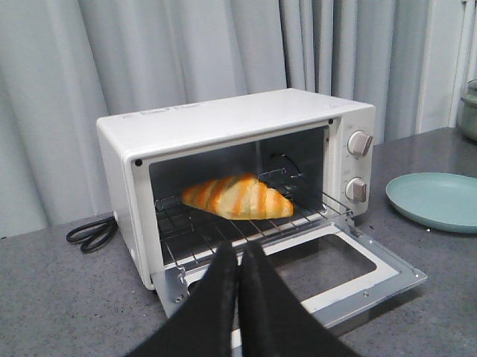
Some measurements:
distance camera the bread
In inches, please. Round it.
19 inches
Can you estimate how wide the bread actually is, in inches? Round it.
2 inches
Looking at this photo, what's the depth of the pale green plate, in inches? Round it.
26 inches
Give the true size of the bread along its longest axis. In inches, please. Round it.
6 inches
